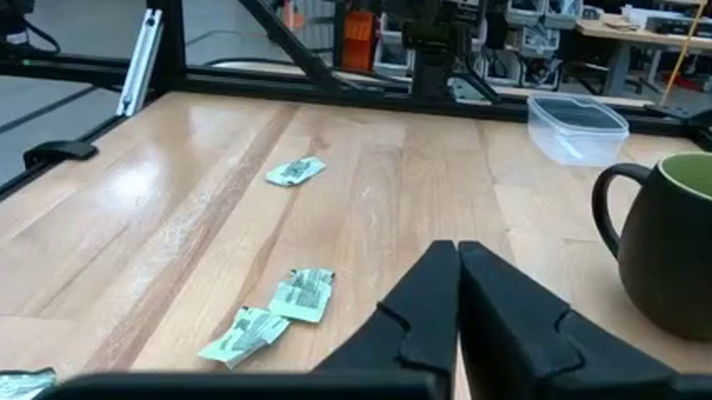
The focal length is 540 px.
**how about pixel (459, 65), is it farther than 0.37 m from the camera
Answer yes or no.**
yes

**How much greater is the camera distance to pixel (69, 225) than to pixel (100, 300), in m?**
0.076 m

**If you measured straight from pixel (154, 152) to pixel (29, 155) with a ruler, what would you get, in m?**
0.109 m

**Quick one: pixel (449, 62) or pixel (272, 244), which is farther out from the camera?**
pixel (449, 62)

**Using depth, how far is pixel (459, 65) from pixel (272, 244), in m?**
0.421 m

